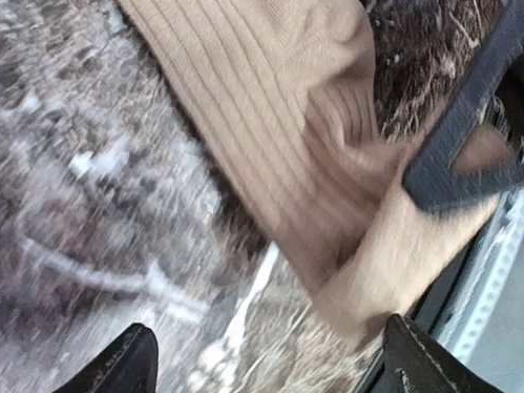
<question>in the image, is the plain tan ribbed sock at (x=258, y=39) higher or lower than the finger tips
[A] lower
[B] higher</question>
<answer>[B] higher</answer>
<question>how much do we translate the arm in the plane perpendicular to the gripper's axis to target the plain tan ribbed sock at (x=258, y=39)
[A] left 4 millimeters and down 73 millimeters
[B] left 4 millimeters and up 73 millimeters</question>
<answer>[B] left 4 millimeters and up 73 millimeters</answer>
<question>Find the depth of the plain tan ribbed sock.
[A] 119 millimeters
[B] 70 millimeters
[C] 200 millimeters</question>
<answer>[A] 119 millimeters</answer>
